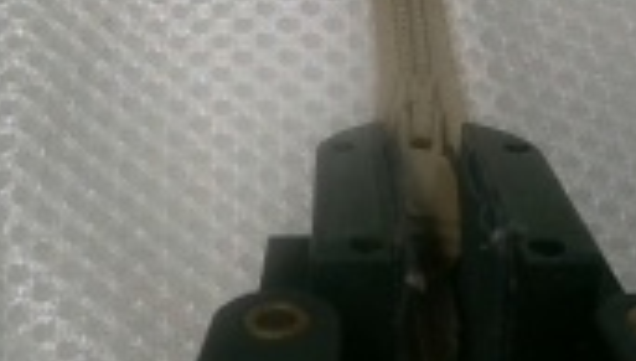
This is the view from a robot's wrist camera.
<question>At what distance from the camera does the zipper slider appear? Use inches.</question>
<answer>3.8 inches</answer>
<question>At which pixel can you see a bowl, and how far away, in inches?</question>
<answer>can't see any bowl</answer>
